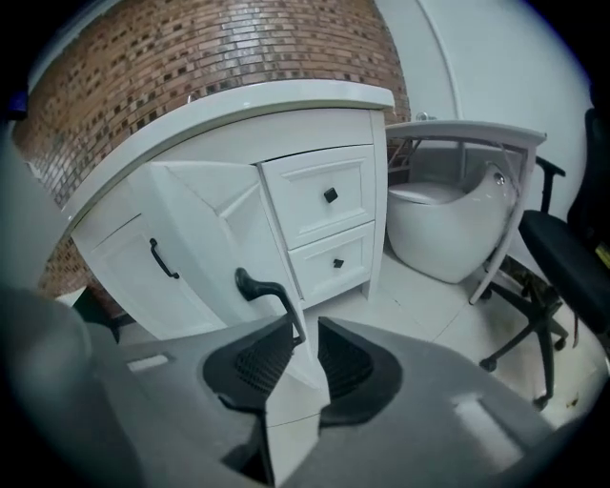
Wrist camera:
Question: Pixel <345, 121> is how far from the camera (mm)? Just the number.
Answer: 273

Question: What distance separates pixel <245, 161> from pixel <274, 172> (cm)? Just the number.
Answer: 6.3

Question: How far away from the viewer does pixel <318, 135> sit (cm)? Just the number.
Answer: 27.5

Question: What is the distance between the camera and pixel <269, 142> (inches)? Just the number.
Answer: 10.0

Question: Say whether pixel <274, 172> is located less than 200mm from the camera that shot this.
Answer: no

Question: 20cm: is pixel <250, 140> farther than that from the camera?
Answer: yes

